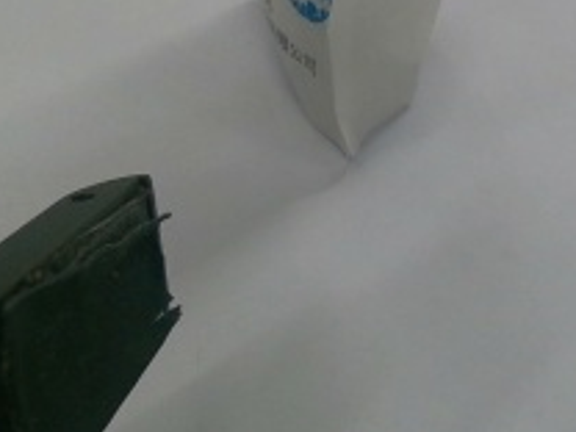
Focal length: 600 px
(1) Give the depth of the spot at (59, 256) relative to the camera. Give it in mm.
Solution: 78 millimeters
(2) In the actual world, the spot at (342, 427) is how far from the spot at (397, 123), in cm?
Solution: 8.9 centimeters
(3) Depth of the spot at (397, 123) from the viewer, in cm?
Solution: 17.6 centimeters
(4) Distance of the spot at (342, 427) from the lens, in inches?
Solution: 5.2 inches
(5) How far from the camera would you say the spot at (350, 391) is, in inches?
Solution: 5.3 inches
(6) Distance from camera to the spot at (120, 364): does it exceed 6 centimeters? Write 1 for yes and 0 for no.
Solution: 1
